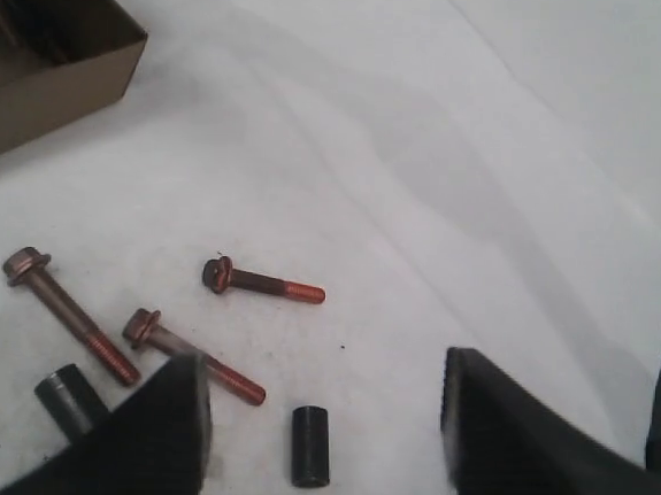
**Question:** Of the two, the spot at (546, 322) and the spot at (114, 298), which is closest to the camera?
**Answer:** spot at (114, 298)

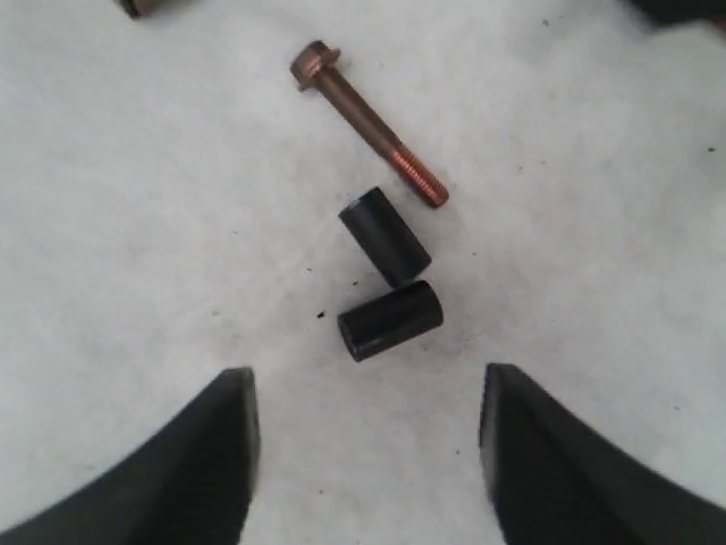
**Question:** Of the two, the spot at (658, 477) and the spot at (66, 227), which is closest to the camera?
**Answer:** spot at (658, 477)

